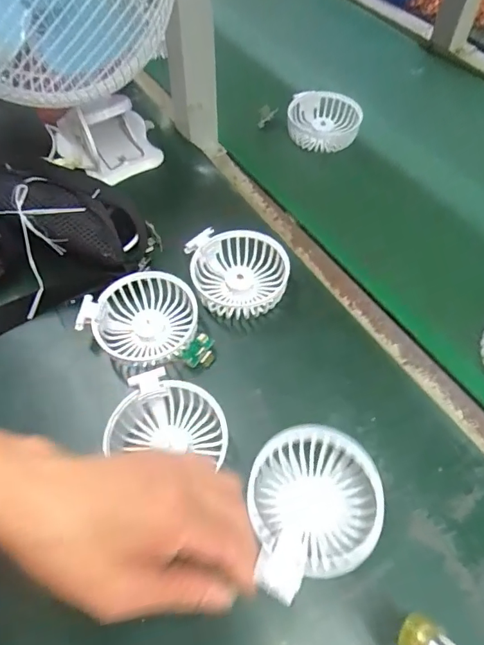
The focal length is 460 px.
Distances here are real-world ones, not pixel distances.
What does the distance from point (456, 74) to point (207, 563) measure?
27.96 inches

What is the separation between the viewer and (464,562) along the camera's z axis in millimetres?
321

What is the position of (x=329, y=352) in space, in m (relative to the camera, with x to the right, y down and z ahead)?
(0.076, 0.026, 0.403)

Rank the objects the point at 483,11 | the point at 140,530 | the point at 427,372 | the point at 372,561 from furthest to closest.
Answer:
the point at 483,11, the point at 427,372, the point at 372,561, the point at 140,530

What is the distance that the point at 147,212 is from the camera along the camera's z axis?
49.4 cm

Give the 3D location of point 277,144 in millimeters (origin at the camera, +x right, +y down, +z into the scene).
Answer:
(45, -226, 576)

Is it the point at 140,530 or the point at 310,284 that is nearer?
the point at 140,530

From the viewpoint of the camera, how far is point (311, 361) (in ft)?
1.31

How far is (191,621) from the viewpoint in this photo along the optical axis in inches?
12.69

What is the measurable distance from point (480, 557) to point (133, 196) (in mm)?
455

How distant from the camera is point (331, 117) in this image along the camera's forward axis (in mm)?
579

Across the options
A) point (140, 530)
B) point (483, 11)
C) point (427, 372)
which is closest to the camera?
point (140, 530)

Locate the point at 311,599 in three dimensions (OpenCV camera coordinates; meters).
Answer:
(0.047, 0.191, 0.321)

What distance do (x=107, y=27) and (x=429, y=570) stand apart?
0.47 metres

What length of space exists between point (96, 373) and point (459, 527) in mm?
307

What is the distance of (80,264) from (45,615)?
0.909ft

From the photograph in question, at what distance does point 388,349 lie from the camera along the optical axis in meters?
0.41

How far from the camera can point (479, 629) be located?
0.30m

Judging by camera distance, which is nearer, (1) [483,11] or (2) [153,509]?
(2) [153,509]

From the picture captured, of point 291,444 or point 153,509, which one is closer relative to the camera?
point 153,509

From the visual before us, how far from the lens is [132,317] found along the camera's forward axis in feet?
1.38

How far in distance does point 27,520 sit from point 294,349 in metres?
0.25

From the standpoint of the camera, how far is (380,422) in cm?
37.1
